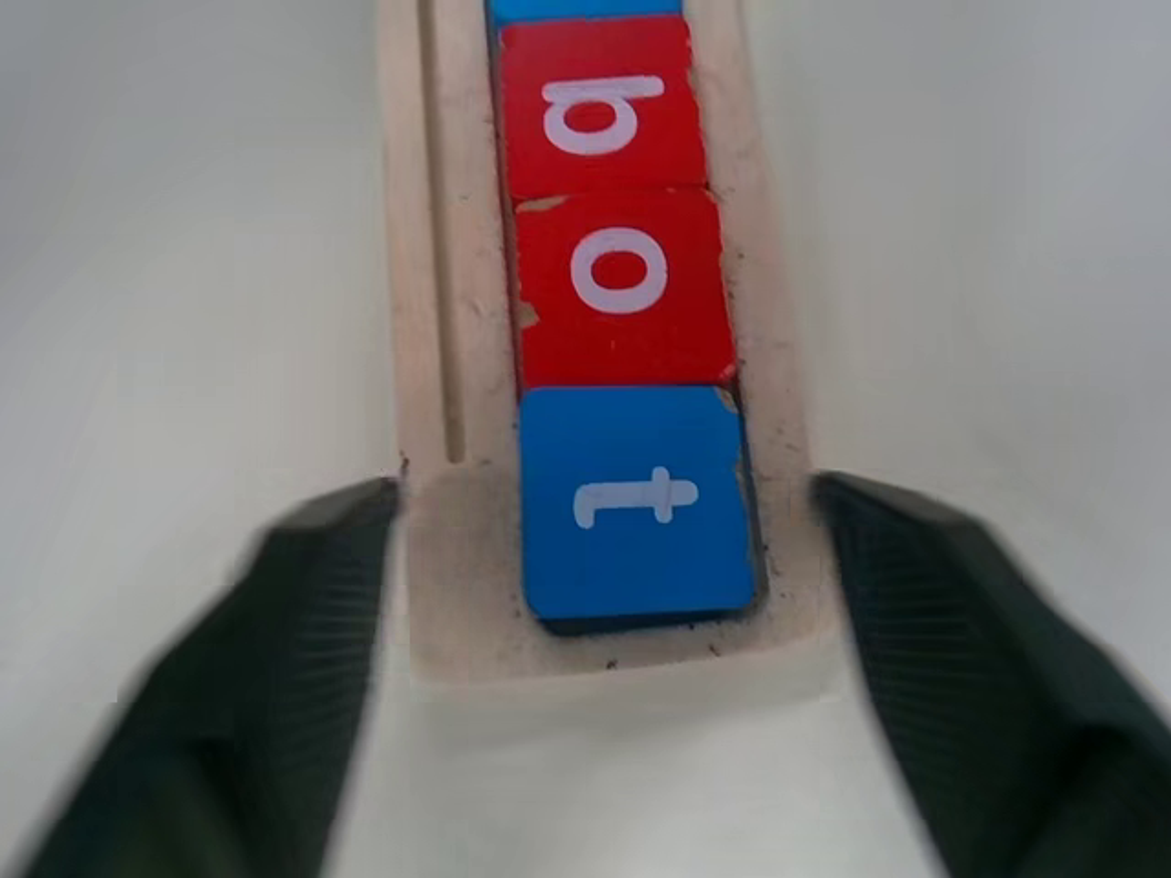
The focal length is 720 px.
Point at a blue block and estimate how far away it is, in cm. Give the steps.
Location: (632, 492)
Endpoints: (634, 388), (640, 622)
Apparent size = sqrt((640 - 634)**2 + (622 - 388)**2) = 234 px
True size ~ 3.1 cm
Distance = focal length * true size / apparent size = 720 * 3.1 / 234 = 9.5 cm
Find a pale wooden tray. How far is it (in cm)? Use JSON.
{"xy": [472, 630], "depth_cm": 9.6}
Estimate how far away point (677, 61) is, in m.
0.11
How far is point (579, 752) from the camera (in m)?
0.11
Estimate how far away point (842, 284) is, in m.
0.12
